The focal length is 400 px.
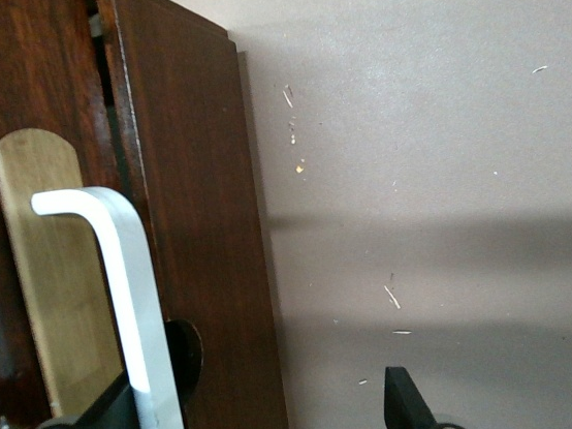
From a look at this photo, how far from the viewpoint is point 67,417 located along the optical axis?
0.13 metres

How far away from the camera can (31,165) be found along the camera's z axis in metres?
0.13

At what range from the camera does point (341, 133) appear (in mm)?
245

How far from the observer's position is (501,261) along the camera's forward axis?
223mm

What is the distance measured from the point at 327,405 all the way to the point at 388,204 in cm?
15.2

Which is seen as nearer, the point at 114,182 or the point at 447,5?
the point at 114,182

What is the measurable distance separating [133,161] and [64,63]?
4.3 centimetres

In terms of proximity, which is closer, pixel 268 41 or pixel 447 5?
pixel 447 5

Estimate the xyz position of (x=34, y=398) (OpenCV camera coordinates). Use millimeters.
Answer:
(-80, 59, 127)

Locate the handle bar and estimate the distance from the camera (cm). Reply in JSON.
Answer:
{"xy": [130, 313], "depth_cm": 12.4}

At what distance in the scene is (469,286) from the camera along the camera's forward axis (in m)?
0.23

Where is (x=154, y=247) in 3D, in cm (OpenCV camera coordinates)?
(-5.6, 1.4, 17.2)

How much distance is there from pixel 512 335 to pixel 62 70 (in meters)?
0.26

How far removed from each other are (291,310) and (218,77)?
159 millimetres

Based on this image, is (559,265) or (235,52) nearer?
(559,265)

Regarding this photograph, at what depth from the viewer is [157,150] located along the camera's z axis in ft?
0.58

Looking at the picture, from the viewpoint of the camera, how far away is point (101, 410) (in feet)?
0.39

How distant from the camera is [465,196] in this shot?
0.23m
